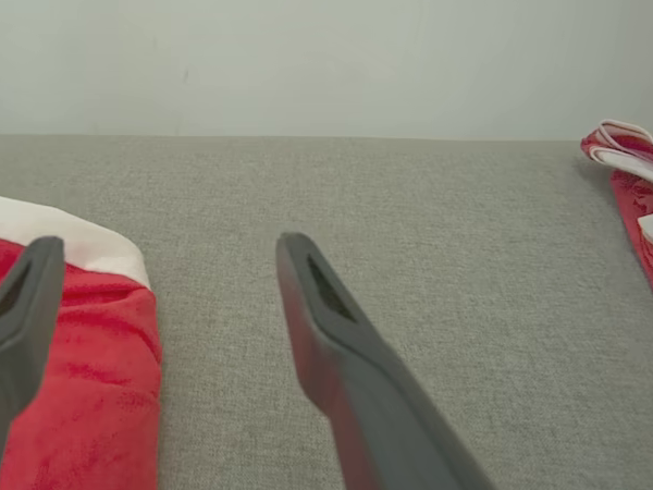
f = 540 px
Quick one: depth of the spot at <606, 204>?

37.1 cm

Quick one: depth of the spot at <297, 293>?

9.8 cm

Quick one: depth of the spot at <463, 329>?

26.0 cm

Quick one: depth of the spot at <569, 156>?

43.8 cm

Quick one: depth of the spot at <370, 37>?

56.8 cm

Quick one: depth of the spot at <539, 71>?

60.0 cm

